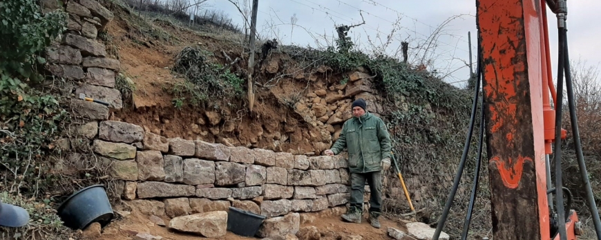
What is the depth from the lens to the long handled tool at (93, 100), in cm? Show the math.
Edge pixels: (78, 95), (110, 104)
Actual size parallel to the image plane ≈ 31.2 cm
Size in pixels = sqrt((110 - 78)^2 + (104 - 95)^2) = 33 px
Focal length ≈ 390 px
Depth = focal length * actual size / size in pixels = 390 * 31.2 / 33 = 368.7 cm
